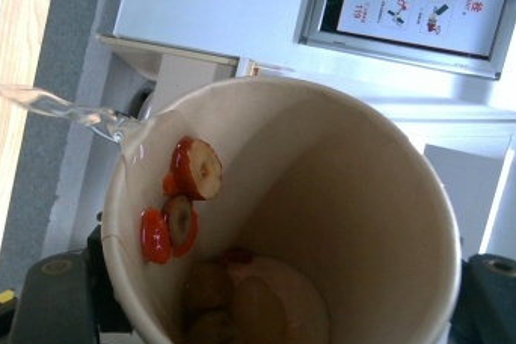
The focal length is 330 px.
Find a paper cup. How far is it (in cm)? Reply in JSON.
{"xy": [331, 202], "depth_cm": 11.9}
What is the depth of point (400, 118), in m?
1.73
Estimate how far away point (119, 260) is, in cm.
6.7
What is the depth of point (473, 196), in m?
1.70
